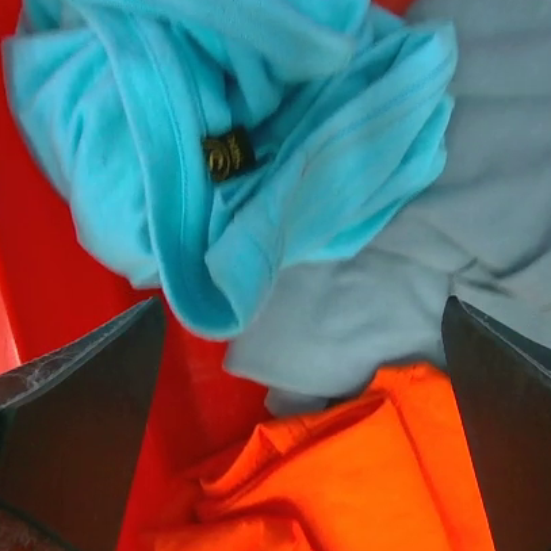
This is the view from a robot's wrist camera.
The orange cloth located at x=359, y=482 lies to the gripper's right.
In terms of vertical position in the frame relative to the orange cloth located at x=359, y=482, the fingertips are further up.
